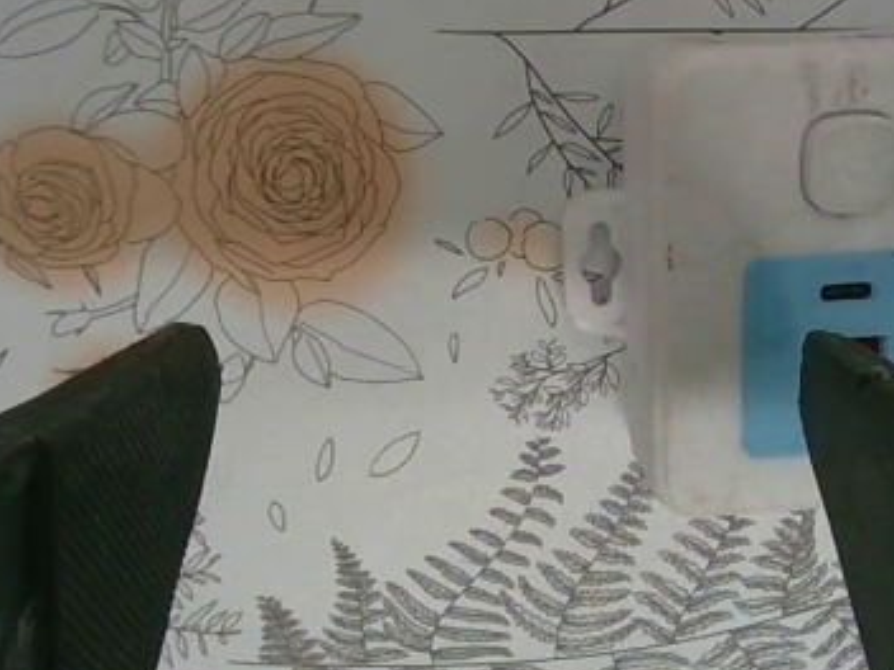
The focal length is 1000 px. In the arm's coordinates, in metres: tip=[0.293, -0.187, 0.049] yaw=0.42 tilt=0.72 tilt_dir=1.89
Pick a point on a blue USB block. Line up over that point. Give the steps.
Blue USB block: at (887, 298)
Going straight down, the gripper lands at: (488, 292)
Gap right in the picture ≈ 0.062 m
Gap up in the picture ≈ 0.005 m
Picture right, in the arm's axes = (cos(yaw), sin(yaw)) = (cos(0.42), sin(0.42)) = (0.913, 0.408)
Picture up, in the arm's axes = (-sin(yaw), cos(yaw)) = (-0.408, 0.913)
Move = gap right * picture right + gap up * picture up = 0.062 * (0.913, 0.408) + 0.005 * (-0.408, 0.913) = (0.055, 0.030) m
Target = tip + move = (0.293, -0.187) + (0.055, 0.030) = (0.348, -0.157) m
Distance to move = sqrt(0.055^2 + 0.030^2) = 0.063 m
Lined up before the move (within 0.02 m)? 0.063 >= 0.02, so no
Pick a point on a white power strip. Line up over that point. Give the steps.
White power strip: at (852, 143)
Going straight down, the gripper lands at: (488, 292)
Gap right in the picture ≈ 0.053 m
Gap up in the picture ≈ 0.030 m
Picture right, in the arm's axes = (cos(yaw), sin(yaw)) = (cos(0.42), sin(0.42)) = (0.913, 0.408)
Picture up, in the arm's axes = (-sin(yaw), cos(yaw)) = (-0.408, 0.913)
Move = gap right * picture right + gap up * picture up = 0.053 * (0.913, 0.408) + 0.030 * (-0.408, 0.913) = (0.036, 0.049) m
Target = tip + move = (0.293, -0.187) + (0.036, 0.049) = (0.329, -0.138) m
Distance to move = sqrt(0.036^2 + 0.049^2) = 0.061 m
Lined up before the move (within 0.02 m)? 0.061 >= 0.02, so no
